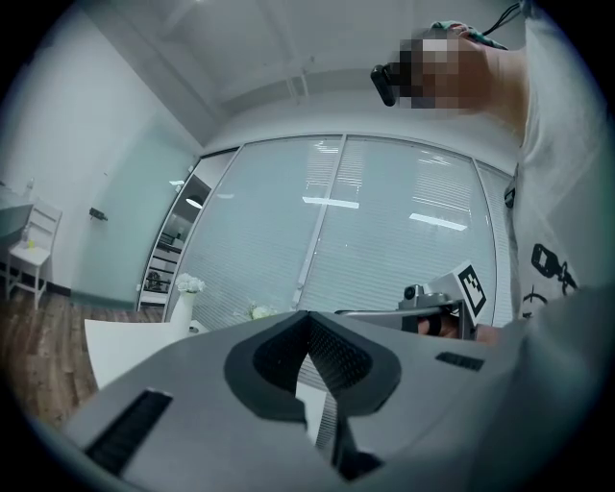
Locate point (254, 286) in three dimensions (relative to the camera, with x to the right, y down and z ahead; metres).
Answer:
(-0.307, 0.243, 0.785)

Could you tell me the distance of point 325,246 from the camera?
75.6 cm

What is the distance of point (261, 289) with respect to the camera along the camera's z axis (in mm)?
768

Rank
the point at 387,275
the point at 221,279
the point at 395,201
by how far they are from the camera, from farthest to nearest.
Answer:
the point at 221,279
the point at 395,201
the point at 387,275

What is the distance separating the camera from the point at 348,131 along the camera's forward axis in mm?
969

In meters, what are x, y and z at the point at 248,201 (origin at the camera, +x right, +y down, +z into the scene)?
(-0.445, -0.325, 1.019)

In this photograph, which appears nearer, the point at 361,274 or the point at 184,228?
the point at 361,274

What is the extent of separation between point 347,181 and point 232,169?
1.114 m

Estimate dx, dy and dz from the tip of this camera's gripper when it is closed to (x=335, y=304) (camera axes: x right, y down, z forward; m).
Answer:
(0.125, 0.230, 0.543)

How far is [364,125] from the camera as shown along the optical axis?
95.1cm

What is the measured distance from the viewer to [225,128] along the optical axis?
168.3 cm

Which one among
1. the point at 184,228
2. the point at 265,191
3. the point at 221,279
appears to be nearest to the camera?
the point at 221,279

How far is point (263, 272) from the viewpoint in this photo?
0.799 metres

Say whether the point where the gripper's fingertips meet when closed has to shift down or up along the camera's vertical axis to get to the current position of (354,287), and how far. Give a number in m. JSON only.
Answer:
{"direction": "down", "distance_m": 0.152}

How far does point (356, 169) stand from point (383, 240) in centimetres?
51.2

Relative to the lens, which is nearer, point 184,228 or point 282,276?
point 282,276

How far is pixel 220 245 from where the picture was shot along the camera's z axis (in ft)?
3.149

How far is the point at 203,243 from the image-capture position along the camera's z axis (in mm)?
1024

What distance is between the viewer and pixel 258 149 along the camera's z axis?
4.042ft

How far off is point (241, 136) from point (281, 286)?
172.5cm

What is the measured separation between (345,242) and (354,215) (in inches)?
6.50

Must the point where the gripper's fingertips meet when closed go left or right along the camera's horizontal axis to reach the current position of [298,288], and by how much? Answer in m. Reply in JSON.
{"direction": "left", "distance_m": 0.056}

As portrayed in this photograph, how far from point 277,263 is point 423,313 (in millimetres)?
750

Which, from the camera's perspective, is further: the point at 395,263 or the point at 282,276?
the point at 282,276

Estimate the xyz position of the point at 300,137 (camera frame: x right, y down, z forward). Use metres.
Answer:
(-0.066, -0.943, 1.110)

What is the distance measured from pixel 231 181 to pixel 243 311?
111.1 centimetres

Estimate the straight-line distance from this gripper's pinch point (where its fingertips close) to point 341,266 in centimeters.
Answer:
61.7
